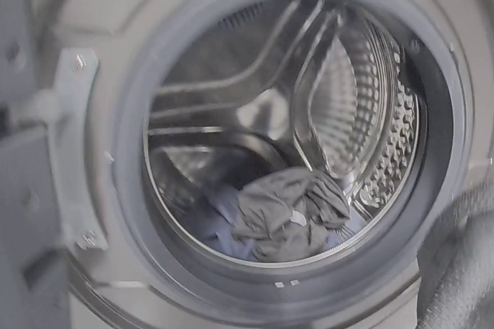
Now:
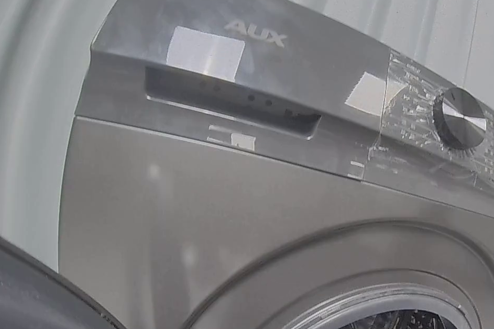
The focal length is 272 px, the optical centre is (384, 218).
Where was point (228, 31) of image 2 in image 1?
out of view
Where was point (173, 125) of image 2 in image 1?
out of view
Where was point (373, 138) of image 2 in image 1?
out of view
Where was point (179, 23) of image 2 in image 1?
out of view
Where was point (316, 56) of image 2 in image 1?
out of view
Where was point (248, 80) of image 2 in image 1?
out of view
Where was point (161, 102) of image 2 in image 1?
out of view
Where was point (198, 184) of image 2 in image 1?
out of view
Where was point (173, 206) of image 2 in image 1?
out of view
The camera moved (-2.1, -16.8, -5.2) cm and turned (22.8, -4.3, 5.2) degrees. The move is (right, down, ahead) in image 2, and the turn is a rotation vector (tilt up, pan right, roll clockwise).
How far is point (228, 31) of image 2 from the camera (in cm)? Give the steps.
In image 1: out of view, so can't triangulate
Depth by eye ≈ 14.4 cm
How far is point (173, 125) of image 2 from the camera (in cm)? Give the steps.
In image 1: out of view, so can't triangulate
Depth by eye ≈ 14.3 cm
